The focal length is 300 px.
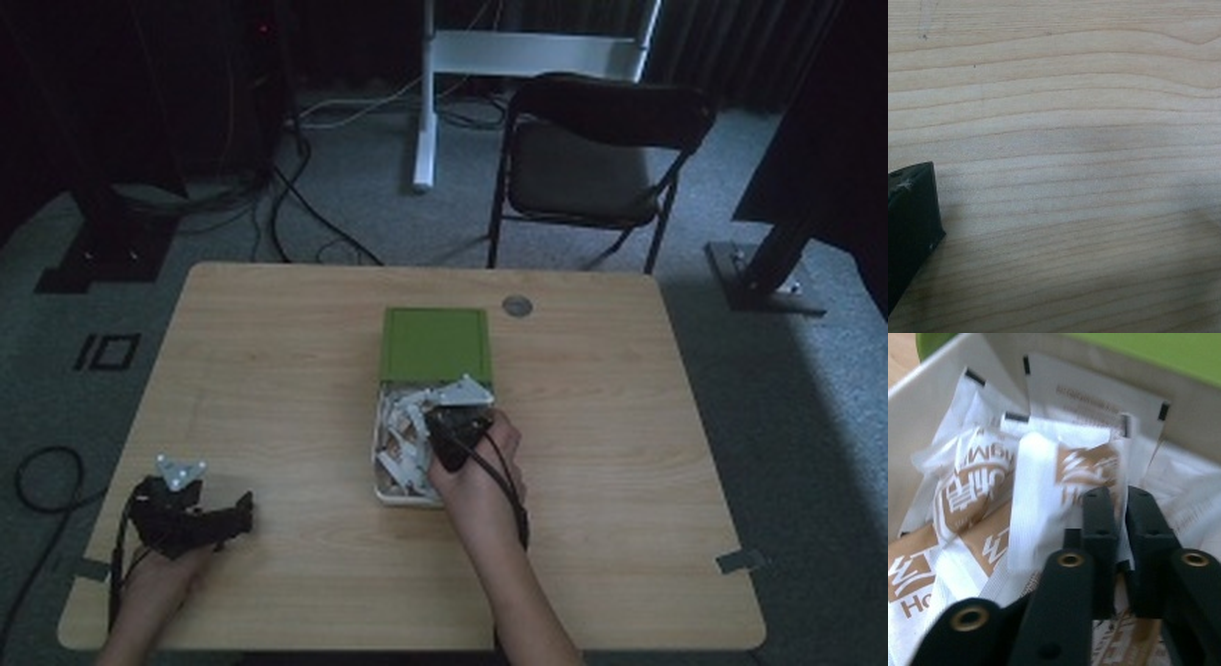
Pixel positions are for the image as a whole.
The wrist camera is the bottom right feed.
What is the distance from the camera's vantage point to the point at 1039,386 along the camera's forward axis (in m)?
0.144

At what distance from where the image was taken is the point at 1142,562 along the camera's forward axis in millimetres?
73

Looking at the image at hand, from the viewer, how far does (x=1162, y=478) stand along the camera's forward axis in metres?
0.132

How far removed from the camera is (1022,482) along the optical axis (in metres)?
0.087

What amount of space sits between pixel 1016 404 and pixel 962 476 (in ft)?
0.183

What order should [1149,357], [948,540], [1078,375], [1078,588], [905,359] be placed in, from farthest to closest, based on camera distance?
[905,359]
[1078,375]
[948,540]
[1149,357]
[1078,588]

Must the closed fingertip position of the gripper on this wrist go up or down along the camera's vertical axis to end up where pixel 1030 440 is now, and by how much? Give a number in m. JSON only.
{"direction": "up", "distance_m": 0.024}

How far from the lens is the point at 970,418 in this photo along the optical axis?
0.117 metres

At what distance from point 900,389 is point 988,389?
35 mm

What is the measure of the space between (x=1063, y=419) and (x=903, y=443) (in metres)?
0.073

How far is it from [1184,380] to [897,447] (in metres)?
0.100

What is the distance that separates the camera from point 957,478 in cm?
10.3

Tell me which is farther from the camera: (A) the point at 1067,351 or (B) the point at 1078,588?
(A) the point at 1067,351

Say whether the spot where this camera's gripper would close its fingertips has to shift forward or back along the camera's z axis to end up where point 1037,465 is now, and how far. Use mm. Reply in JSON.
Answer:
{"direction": "back", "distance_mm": 22}

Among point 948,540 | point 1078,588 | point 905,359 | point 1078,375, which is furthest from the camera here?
point 905,359

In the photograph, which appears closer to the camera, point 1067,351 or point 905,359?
point 1067,351

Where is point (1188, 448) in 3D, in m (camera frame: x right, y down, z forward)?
(0.059, -0.022, 0.128)

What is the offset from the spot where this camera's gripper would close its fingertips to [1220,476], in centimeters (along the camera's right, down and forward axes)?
(5.0, -1.6, 1.1)

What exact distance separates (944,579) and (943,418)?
0.057 m

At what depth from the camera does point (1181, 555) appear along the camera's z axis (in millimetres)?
68

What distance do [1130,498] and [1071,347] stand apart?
0.223ft

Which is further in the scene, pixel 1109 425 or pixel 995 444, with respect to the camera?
pixel 1109 425

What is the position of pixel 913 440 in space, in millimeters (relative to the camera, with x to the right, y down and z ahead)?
(-47, -20, 107)

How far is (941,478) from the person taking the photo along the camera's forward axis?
0.107 m

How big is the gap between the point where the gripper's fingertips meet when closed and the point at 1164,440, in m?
0.049

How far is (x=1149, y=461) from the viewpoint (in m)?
0.134

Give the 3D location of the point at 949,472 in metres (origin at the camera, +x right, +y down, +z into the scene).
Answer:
(-0.035, -0.009, 0.105)
